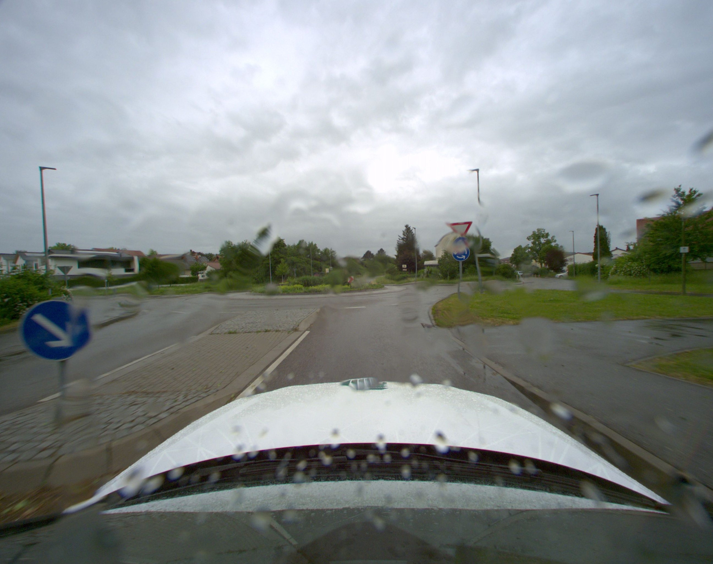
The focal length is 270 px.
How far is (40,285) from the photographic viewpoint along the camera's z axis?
13180mm

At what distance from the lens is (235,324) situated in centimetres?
856

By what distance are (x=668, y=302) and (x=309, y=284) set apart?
2283cm

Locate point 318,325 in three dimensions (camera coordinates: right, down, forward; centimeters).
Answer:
(-138, 142, 853)

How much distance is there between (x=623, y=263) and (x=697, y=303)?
80.2 feet

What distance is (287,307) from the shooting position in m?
13.7

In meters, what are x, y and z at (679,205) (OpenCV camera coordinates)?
(25.87, -5.98, 21.71)

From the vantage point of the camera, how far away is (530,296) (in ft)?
49.8

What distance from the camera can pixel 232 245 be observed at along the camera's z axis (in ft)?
218

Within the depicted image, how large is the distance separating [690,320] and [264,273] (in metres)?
58.9

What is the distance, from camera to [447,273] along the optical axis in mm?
41525

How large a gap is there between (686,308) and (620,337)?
695 centimetres

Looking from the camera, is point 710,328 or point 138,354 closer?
point 138,354

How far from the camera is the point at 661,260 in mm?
22519

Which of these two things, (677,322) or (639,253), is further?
(639,253)

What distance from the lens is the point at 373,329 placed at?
784cm

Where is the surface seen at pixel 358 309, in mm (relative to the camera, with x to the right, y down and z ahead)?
(-148, 1334, 12176)

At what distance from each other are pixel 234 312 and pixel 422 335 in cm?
962

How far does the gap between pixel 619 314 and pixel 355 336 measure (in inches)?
342

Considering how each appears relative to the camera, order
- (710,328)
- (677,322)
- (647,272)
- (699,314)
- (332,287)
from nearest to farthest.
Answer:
(710,328) < (677,322) < (699,314) < (332,287) < (647,272)

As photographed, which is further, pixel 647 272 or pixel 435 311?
pixel 647 272

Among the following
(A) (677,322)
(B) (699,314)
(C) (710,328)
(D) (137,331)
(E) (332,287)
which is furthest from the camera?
(E) (332,287)

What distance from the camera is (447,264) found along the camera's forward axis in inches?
1562
